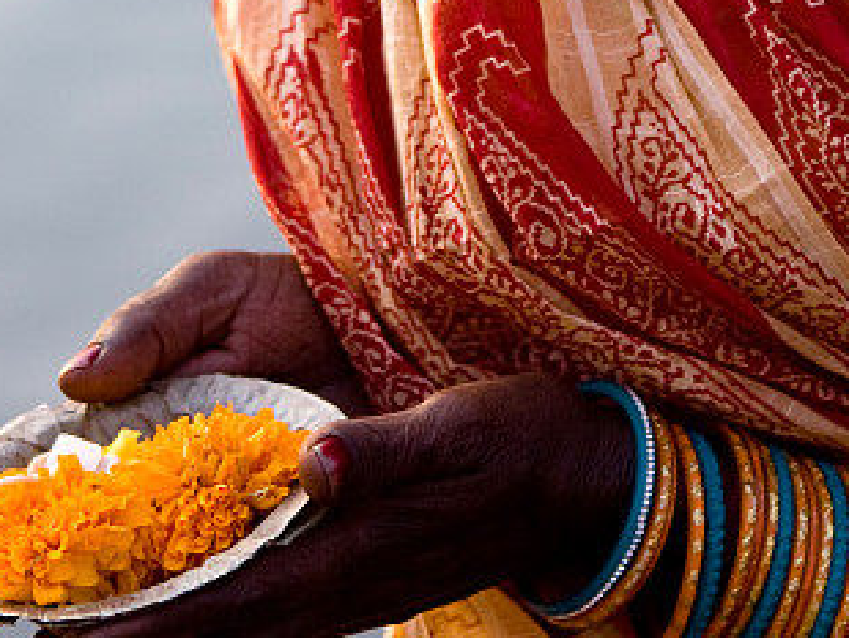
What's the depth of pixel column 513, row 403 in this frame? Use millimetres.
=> I'd estimate 985 millimetres.
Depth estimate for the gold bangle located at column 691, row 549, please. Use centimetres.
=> About 97.6 centimetres.
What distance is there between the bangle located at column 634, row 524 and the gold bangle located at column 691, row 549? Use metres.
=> 0.017 metres or so.
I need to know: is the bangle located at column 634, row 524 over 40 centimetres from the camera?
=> Yep.
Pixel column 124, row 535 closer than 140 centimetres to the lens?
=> Yep.
